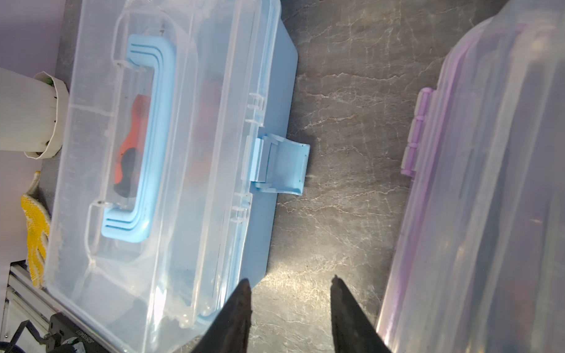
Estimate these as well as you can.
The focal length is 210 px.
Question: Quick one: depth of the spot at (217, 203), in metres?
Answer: Around 0.12 m.

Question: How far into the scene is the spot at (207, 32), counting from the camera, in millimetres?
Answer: The depth is 125 mm.

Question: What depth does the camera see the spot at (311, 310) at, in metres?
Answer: Approximately 0.21 m.

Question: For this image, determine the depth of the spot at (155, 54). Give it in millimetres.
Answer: Approximately 127 mm.

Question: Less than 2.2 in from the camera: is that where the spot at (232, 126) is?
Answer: No

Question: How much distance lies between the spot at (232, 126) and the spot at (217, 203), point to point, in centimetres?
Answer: Looks like 4 cm.

